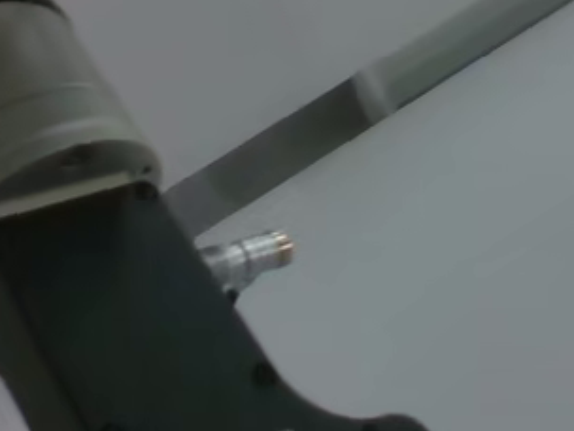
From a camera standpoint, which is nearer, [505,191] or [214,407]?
[214,407]

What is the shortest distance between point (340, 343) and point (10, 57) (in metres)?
0.527

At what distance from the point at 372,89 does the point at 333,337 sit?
0.710ft

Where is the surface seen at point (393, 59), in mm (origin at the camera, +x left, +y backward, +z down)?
(-78, -837, -114)

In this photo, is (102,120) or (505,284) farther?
(505,284)

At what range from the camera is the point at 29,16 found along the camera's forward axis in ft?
0.680

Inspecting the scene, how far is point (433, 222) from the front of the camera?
29.95 inches

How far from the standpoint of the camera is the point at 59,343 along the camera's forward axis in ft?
0.607

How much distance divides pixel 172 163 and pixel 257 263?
583 millimetres

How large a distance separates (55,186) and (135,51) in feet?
1.784

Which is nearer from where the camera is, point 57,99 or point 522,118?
point 57,99

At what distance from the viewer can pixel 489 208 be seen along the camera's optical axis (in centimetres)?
74.6

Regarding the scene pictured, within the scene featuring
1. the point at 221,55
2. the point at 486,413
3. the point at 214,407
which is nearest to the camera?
the point at 214,407

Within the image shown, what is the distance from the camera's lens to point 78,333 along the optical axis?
187 mm

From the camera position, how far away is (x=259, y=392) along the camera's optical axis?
19.1 centimetres

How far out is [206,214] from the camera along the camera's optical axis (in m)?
0.854

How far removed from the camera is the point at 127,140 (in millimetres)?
200

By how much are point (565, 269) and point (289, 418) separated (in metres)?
0.513

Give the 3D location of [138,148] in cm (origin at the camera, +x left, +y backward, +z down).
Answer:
(2.7, -20.4, -1.2)

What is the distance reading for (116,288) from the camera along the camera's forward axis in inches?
7.63

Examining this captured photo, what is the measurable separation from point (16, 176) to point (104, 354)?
0.110 ft

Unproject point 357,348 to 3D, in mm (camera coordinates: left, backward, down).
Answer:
(-43, -701, 81)

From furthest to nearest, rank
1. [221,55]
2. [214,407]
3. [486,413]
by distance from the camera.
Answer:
[221,55] > [486,413] > [214,407]
